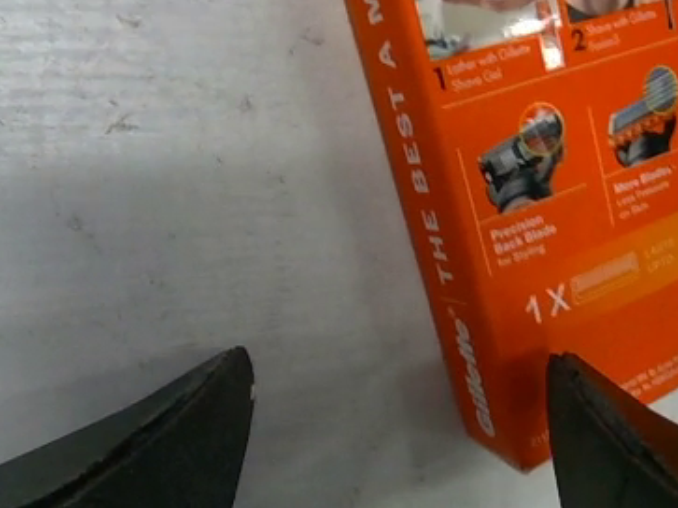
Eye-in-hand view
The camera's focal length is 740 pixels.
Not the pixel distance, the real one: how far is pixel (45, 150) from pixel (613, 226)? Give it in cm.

approximately 11.4 cm

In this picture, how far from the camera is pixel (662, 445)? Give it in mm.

approximately 89 mm

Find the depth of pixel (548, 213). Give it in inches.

approximately 5.8 in

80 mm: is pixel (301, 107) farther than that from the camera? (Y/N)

Y

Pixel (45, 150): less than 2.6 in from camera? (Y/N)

N

